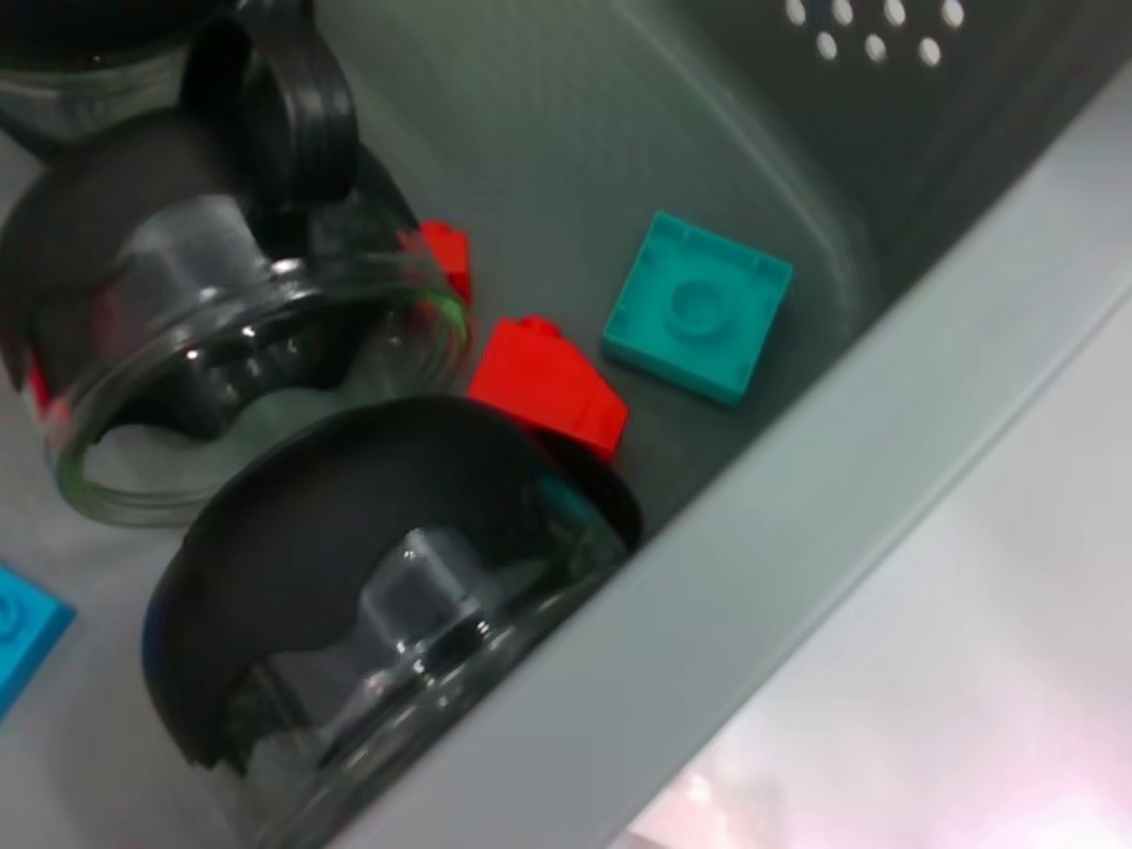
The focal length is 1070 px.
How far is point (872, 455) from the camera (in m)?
0.07
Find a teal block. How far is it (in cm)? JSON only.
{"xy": [701, 310], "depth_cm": 23.2}
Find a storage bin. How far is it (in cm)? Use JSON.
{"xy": [796, 584], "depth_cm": 6.8}
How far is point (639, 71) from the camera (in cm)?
25.6
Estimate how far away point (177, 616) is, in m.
0.15
